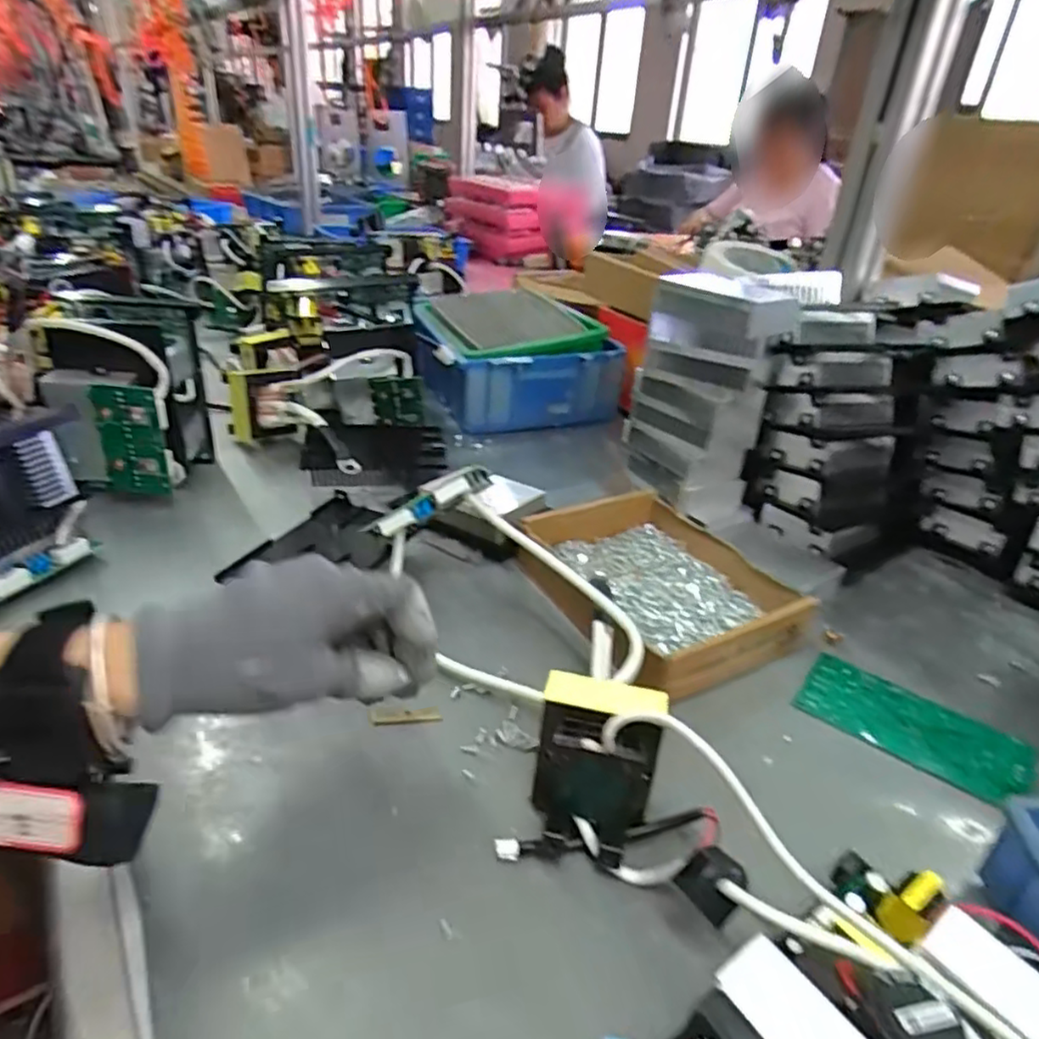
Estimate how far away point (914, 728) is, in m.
0.410
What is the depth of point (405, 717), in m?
0.383
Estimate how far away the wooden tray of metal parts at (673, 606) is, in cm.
48.5
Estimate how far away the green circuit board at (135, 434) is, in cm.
53.5
